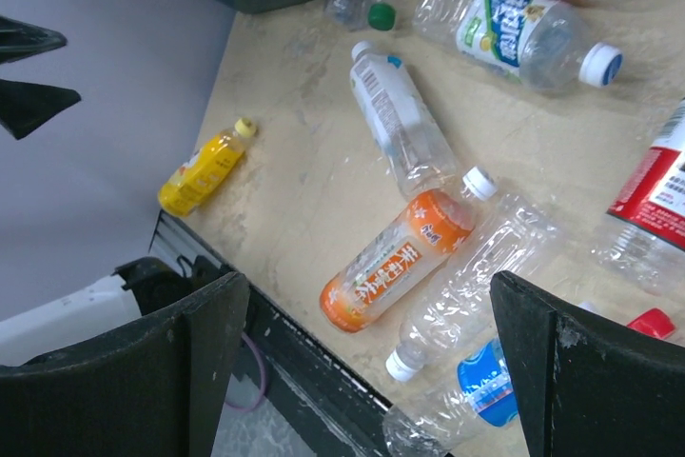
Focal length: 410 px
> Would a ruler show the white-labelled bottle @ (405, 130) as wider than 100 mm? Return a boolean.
False
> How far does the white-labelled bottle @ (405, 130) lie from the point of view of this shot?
399 mm.
